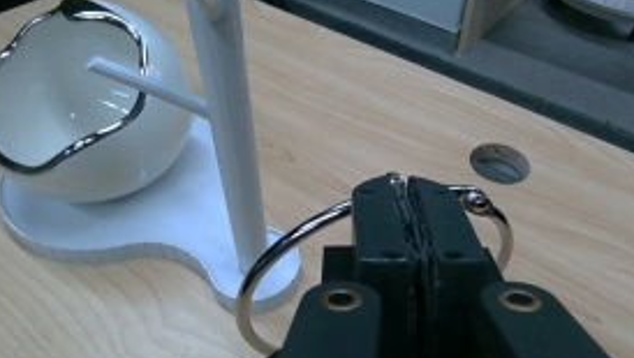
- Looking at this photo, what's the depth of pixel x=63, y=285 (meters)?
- About 0.330 meters.
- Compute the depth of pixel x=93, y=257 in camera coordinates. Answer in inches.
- About 13.2 inches.
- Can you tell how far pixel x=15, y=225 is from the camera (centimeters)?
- About 34.7 centimeters.
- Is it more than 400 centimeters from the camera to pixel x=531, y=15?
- No.
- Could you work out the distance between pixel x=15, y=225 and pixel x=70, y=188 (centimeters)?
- About 6.4 centimeters.
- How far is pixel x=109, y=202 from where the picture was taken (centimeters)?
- About 36.1 centimeters.
